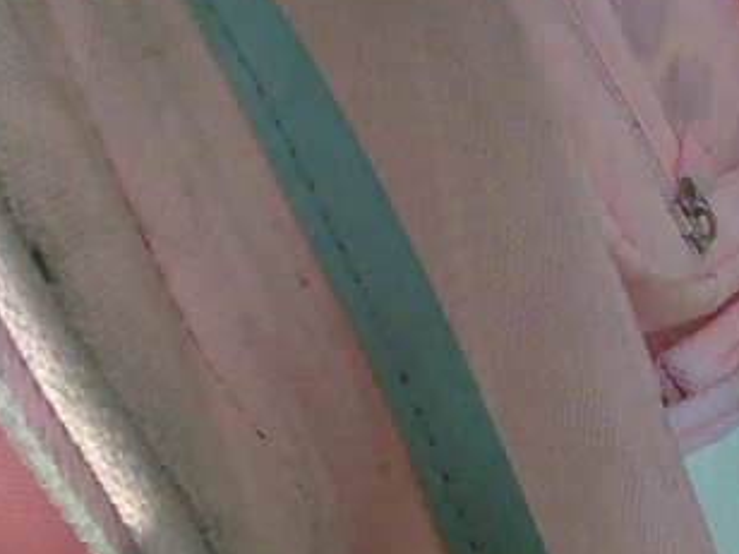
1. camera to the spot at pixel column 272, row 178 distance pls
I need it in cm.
~10.3 cm
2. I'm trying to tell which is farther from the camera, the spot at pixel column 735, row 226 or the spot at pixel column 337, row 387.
the spot at pixel column 735, row 226
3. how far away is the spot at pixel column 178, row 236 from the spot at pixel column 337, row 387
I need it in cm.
~2.4 cm
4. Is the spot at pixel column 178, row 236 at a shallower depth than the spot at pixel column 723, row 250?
yes
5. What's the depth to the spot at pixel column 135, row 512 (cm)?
~6.4 cm
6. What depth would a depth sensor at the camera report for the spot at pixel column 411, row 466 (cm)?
~10.4 cm
